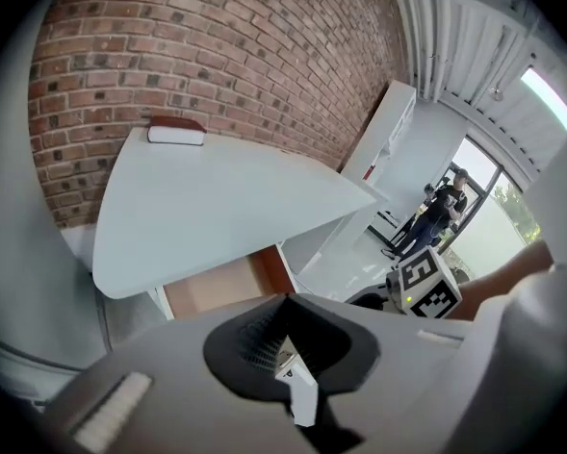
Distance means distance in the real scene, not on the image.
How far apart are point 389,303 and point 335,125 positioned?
1305 mm

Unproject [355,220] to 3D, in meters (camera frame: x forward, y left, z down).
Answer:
(1.524, -0.808, -0.069)

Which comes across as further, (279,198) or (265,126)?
(265,126)

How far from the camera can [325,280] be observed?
127.3 centimetres

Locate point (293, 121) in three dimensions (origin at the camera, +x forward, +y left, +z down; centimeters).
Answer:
(75.9, -5.6, -63.7)

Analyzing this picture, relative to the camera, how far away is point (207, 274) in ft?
1.105

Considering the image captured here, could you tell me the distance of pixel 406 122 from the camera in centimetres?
120.2

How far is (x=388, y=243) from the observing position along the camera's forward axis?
246.3cm

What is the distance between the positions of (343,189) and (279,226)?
1.804ft

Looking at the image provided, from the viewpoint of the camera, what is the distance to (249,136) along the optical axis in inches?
26.17

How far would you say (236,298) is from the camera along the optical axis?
35.9 cm

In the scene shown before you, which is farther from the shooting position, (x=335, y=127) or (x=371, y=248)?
(x=371, y=248)

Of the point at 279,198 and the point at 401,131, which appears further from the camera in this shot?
the point at 401,131

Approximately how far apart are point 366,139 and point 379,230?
1.902 m

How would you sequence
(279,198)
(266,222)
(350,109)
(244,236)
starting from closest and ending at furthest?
(244,236) < (266,222) < (279,198) < (350,109)

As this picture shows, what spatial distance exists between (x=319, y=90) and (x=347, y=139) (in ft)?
2.408

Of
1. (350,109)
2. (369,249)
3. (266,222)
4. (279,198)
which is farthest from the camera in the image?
(369,249)

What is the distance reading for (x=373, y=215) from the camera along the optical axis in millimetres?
1397

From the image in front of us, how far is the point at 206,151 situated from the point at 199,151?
2.2 cm

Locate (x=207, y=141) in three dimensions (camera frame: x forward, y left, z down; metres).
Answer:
(0.423, 0.261, -0.291)

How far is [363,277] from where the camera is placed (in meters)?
1.507

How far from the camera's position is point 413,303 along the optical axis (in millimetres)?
131

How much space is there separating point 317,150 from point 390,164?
200.7 centimetres
